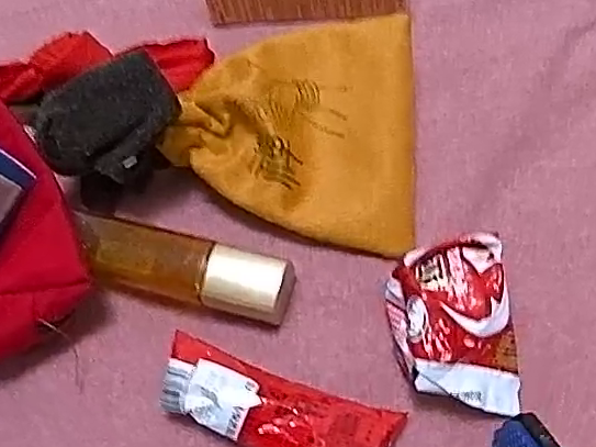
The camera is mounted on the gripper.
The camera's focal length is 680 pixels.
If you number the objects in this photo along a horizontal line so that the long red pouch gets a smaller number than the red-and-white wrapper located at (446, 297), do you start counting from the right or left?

left

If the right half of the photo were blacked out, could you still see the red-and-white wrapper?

no

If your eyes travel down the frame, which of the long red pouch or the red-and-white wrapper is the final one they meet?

the long red pouch

